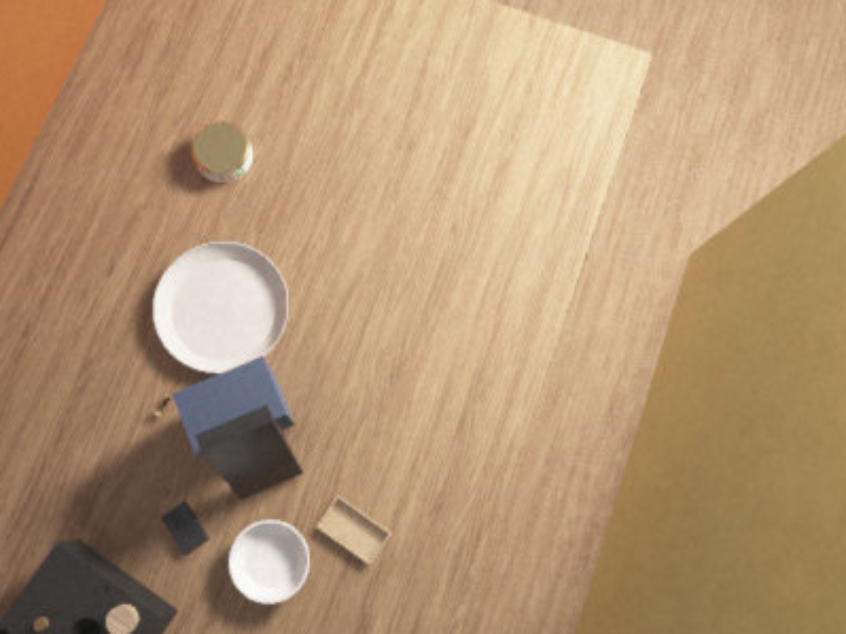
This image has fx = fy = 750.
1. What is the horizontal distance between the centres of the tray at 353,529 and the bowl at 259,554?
12cm
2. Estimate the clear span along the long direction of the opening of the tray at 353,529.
8cm
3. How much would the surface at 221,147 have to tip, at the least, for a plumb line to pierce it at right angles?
0 deg
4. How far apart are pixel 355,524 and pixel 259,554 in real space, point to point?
13cm
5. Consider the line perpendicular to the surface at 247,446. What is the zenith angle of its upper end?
69 deg
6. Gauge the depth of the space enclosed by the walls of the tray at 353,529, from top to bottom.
1cm
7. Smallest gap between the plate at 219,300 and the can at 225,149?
10cm
